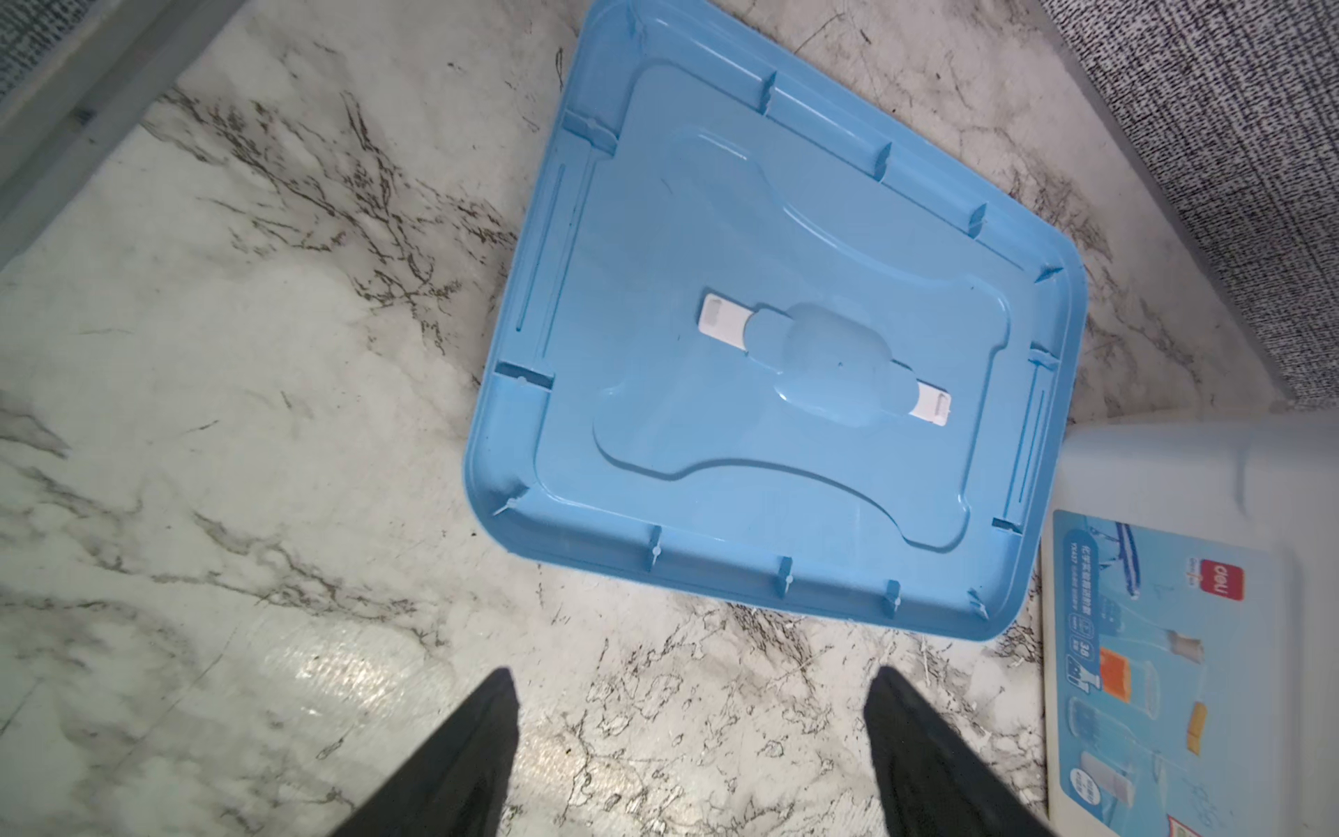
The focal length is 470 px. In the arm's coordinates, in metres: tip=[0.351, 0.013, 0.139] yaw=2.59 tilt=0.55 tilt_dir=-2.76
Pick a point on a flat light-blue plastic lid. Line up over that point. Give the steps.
Flat light-blue plastic lid: pixel (768, 377)
Spot straight below the gripper: (587, 539)
Offset right in the image ≈ 0.093 m
Offset up in the image ≈ 0.072 m
Image right, in the arm's axes = (cos(yaw), sin(yaw)) = (cos(2.59), sin(2.59)) = (-0.852, 0.524)
Image up, in the arm's axes = (-sin(yaw), cos(yaw)) = (-0.524, -0.852)
Move = offset right × image right + offset up × image up = 0.093 × (-0.852, 0.524) + 0.072 × (-0.524, -0.852) = (-0.117, -0.013) m
Goal = tip + move = (0.351, 0.013) + (-0.117, -0.013) = (0.234, 0.000) m
Distance to move = √((-0.117)² + (-0.013)²) = 0.118 m
Lined up to begin with (within 0.02 m)? 0.118 ≥ 0.02, so no
